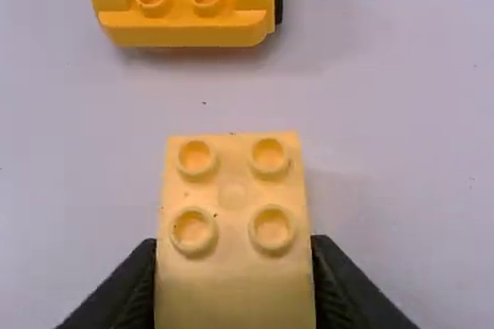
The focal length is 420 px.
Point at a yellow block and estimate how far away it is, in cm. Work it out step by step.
Location: (235, 292)
Edges: (158, 245), (310, 245)
Apparent span = 310 - 158 = 152 px
Actual span ~ 3.1 cm
Depth = focal length * actual span / apparent span = 420 * 3.1 / 152 = 8.6 cm
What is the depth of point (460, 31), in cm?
13.6
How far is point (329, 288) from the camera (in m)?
0.076
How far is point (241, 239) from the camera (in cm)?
8.7
